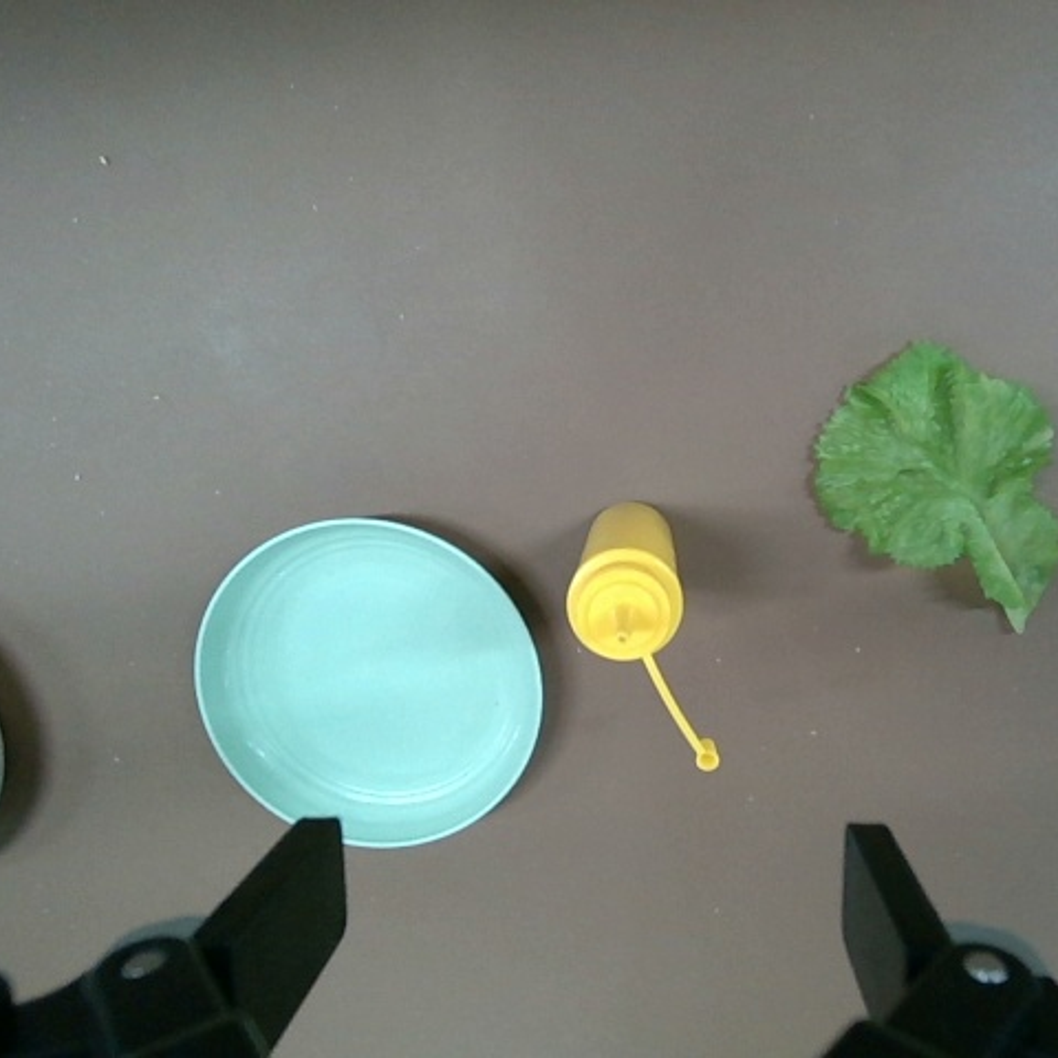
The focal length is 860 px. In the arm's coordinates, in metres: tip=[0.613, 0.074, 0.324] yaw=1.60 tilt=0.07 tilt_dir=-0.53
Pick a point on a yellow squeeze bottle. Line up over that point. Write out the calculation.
Yellow squeeze bottle: at (624, 589)
Where the gripper would land: (642, 606)
Offset right in the image ≈ -0.007 m
Offset up in the image ≈ 0.007 m
Image right, in the arm's axes = (cos(yaw), sin(yaw)) = (cos(1.60), sin(1.60)) = (-0.029, 1.000)
Image up, in the arm's axes = (-sin(yaw), cos(yaw)) = (-1.000, -0.029)
Move = offset right × image right + offset up × image up = -0.007 × (-0.029, 1.000) + 0.007 × (-1.000, -0.029) = (-0.007, -0.007) m
New position = tip + move = (0.613, 0.074) + (-0.007, -0.007) = (0.606, 0.067) m
Distance to move = √((-0.007)² + (-0.007)²) = 0.010 m
Lined up to begin with (within 0.02 m)? 0.010 < 0.02, so yes
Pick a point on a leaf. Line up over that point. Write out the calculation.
Leaf: at (933, 450)
Where the gripper would land: (642, 606)
Offset right in the image ≈ 0.151 m
Offset up in the image ≈ 0.049 m
Image right, in the arm's axes = (cos(yaw), sin(yaw)) = (cos(1.60), sin(1.60)) = (-0.029, 1.000)
Image up, in the arm's axes = (-sin(yaw), cos(yaw)) = (-1.000, -0.029)
Move = offset right × image right + offset up × image up = 0.151 × (-0.029, 1.000) + 0.049 × (-1.000, -0.029) = (-0.053, 0.150) m
New position = tip + move = (0.613, 0.074) + (-0.053, 0.150) = (0.560, 0.224) m
Distance to move = √((-0.053)² + 0.150²) = 0.159 m
Lined up to begin with (within 0.02 m)? 0.159 ≥ 0.02, so no
